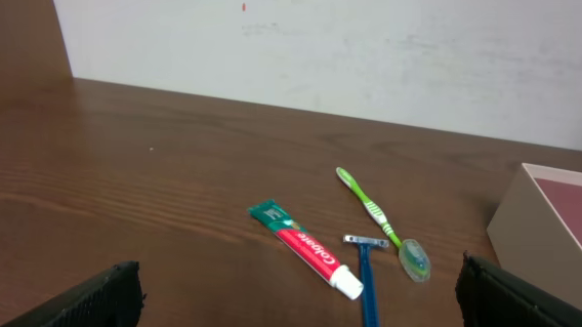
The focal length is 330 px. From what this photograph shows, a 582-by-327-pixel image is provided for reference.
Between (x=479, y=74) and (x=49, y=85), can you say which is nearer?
(x=479, y=74)

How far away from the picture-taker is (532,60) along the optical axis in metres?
0.522

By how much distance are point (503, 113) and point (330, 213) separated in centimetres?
40.8

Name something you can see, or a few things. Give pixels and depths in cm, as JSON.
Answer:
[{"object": "green toothbrush", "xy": [374, 211], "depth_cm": 36.9}, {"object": "toothpaste", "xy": [306, 250], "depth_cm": 30.6}, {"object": "razor", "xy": [366, 280], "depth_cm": 29.5}]

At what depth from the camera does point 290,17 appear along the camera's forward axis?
54.9 cm

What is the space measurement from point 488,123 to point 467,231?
304 millimetres

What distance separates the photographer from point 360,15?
0.529m

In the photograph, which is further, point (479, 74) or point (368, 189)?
point (479, 74)

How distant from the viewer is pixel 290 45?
572mm

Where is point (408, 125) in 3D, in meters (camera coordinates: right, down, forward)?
(0.216, -0.070, 0.609)

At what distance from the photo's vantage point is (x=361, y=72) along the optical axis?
1.892 ft

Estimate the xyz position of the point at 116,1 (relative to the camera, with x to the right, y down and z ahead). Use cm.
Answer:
(-30.9, -28.7, 58.3)

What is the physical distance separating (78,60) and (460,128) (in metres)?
0.748

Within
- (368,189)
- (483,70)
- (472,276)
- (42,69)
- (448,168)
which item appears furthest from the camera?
(42,69)

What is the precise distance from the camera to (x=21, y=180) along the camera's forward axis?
0.386 metres

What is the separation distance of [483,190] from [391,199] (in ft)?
0.461

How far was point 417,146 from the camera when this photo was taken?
542 millimetres

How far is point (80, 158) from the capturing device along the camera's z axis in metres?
0.435
